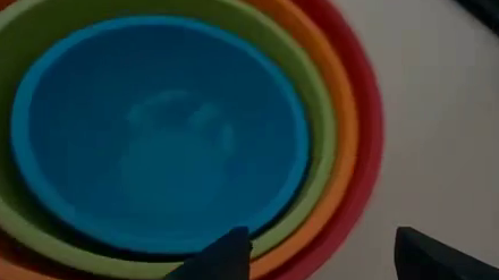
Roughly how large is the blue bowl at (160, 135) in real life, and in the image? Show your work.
Physical size ~ 15.7 cm
Opposite edges: (11, 134), (309, 134)
Apparent size = 309 - 11 = 298 px
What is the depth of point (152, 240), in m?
0.172
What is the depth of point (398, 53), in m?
0.427
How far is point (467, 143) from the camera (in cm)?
39.2
